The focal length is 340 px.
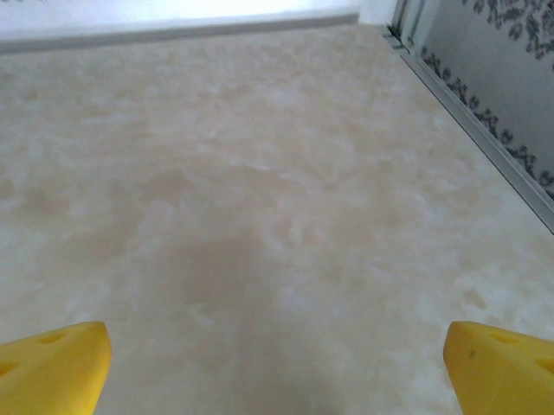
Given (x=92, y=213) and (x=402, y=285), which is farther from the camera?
(x=92, y=213)

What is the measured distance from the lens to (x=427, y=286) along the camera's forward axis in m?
0.205

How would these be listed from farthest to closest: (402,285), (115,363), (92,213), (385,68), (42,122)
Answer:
(385,68) > (42,122) > (92,213) > (402,285) > (115,363)

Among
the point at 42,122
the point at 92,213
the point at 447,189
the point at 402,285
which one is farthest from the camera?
the point at 42,122

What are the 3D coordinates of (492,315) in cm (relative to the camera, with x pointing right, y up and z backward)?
(12.4, -6.0, -19.5)

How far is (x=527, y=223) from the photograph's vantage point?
0.778 feet

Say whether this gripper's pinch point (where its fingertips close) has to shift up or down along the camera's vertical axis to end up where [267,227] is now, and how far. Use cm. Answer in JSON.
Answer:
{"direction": "up", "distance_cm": 2.4}

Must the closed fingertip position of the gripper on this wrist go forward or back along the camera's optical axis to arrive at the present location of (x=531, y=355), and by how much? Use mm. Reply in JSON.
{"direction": "back", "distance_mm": 23}

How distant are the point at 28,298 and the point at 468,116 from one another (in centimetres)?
38.2

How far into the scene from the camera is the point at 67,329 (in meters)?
0.084

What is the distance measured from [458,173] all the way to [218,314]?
210 mm

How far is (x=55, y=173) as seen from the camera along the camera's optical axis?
0.826ft

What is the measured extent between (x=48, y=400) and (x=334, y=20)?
48.2cm

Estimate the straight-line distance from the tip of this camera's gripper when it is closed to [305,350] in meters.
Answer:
0.096

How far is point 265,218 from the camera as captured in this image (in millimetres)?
232

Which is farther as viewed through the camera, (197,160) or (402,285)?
(197,160)

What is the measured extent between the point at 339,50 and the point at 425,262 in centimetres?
27.0

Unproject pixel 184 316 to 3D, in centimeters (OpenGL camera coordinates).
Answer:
(-5.1, -5.8, -18.9)

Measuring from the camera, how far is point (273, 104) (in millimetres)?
314

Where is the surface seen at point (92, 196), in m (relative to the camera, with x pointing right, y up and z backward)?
(-0.131, 0.010, -0.239)

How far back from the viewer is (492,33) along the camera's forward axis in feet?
1.127

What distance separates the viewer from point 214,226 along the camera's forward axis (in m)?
0.228

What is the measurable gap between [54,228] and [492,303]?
0.911 ft

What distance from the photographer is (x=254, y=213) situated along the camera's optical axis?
0.772 feet

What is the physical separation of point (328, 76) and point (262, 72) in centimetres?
6.7

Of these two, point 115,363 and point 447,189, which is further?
point 447,189

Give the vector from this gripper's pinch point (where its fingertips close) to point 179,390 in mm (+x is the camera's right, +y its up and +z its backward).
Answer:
(-49, -53, -73)
